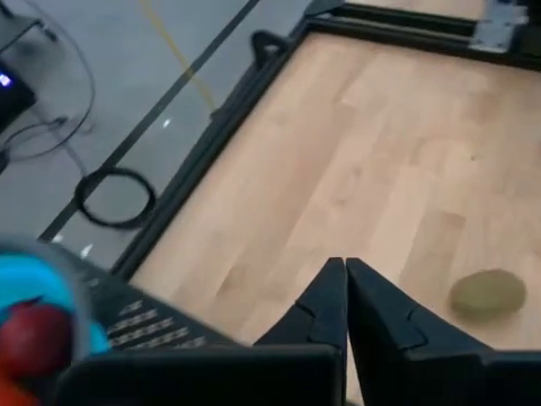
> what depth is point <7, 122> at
Depth: 2198 mm.
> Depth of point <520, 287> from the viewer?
Point <520, 287> sits about 325 mm away.
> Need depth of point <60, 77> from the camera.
Approximately 2342 mm.
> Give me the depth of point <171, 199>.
Somewhere near 509 mm.
